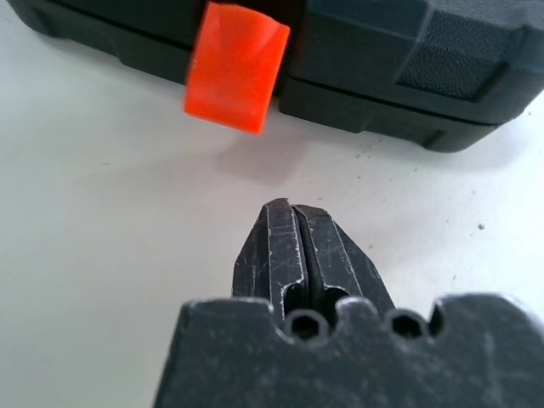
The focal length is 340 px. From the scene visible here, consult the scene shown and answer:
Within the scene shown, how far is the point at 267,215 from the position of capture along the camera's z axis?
8.1 cm

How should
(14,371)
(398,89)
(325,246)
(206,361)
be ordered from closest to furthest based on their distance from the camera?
(206,361), (325,246), (14,371), (398,89)

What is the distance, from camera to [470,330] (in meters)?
0.04

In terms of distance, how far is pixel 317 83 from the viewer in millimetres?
128

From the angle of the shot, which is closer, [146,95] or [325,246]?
[325,246]

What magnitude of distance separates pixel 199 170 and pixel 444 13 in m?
0.10

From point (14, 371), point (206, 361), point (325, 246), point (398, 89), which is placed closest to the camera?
point (206, 361)

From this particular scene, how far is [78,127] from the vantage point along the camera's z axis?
0.442 ft

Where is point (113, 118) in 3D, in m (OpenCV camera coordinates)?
(-0.064, -0.033, 0.138)

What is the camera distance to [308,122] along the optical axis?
147 mm

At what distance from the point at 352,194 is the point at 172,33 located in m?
0.09

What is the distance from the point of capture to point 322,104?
5.34 inches

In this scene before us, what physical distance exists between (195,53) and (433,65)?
3.02 inches

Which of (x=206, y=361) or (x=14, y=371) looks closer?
(x=206, y=361)

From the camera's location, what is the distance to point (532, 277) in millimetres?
134

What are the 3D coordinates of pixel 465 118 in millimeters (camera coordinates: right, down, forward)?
(76, -31, 130)

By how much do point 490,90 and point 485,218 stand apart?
5.5 cm

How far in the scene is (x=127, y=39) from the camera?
0.13 metres

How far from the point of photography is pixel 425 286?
12.6 cm

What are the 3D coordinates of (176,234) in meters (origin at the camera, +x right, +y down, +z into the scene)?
(-0.034, 0.012, 0.122)

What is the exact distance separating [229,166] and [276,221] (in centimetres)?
6.2

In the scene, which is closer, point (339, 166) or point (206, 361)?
point (206, 361)

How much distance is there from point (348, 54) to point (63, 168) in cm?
11.3
